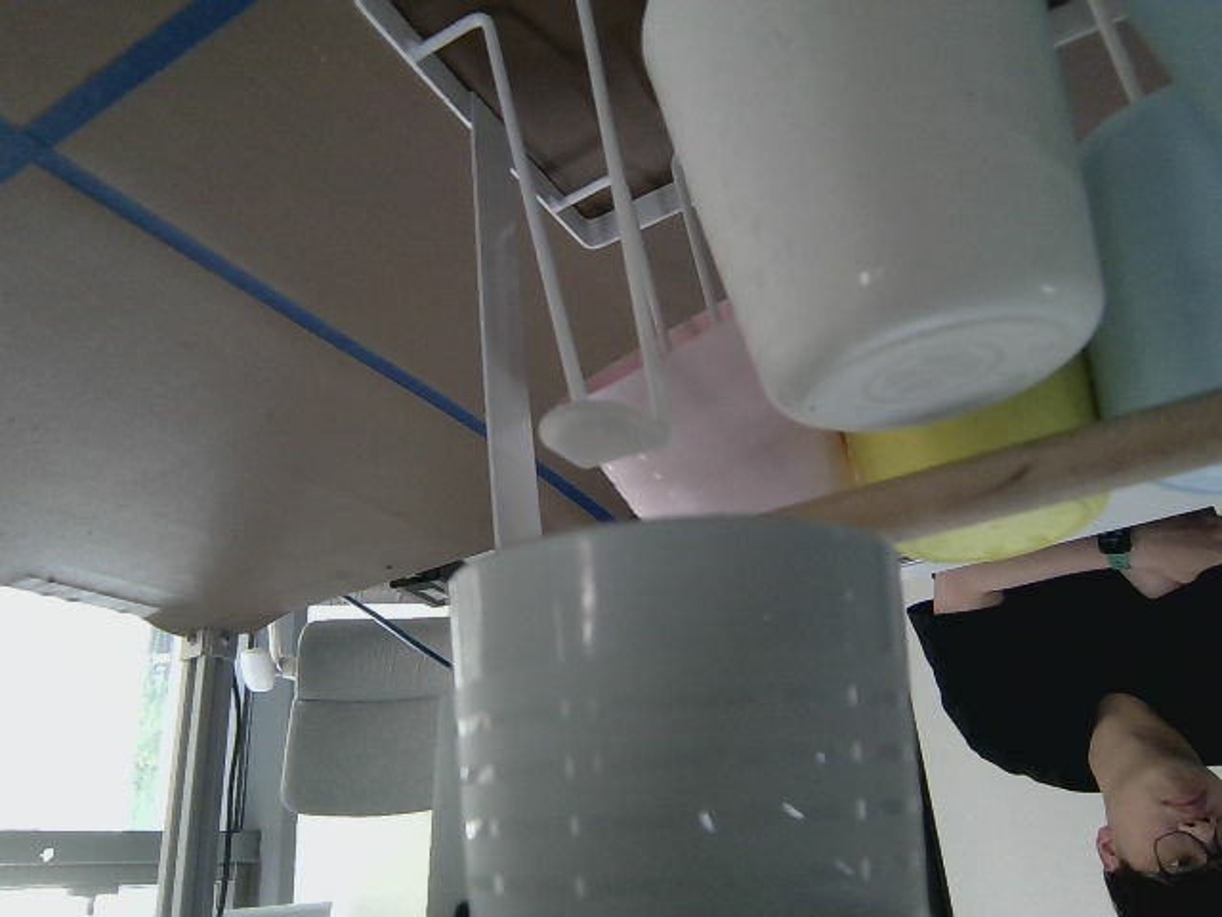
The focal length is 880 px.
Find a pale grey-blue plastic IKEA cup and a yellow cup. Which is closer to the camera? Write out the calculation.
Pale grey-blue plastic IKEA cup: pixel (684, 717), depth ≈ 9.2 cm
Yellow cup: pixel (1058, 405), depth ≈ 21.7 cm
Depths: 9.2 < 21.7
Closer: pale grey-blue plastic IKEA cup
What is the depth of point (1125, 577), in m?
1.230
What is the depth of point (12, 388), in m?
0.409
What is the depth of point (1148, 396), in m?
0.204
